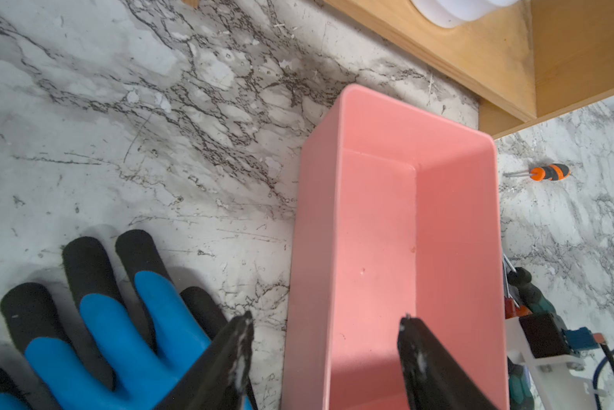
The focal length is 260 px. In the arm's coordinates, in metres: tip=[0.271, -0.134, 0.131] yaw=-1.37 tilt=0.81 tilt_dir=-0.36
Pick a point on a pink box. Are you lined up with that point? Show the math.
Pink box: at (397, 233)
Where the gripper would land if lowered straight down: (247, 279)
Error right in the picture ≈ 0.151 m
Error up in the picture ≈ 0.030 m
Picture right, in the arm's axes = (cos(yaw), sin(yaw)) = (cos(-1.37), sin(-1.37)) = (0.199, -0.980)
Picture up, in the arm's axes = (-sin(yaw), cos(yaw)) = (0.980, 0.199)
Move = error right · picture right + error up · picture up = 0.151 · (0.199, -0.980) + 0.030 · (0.980, 0.199) = (0.059, -0.142) m
Goal = tip + move = (0.271, -0.134) + (0.059, -0.142) = (0.330, -0.276) m
Distance to move = √(0.059² + (-0.142)²) = 0.154 m
Lined up (within 0.02 m)? 0.154 ≥ 0.02, so no
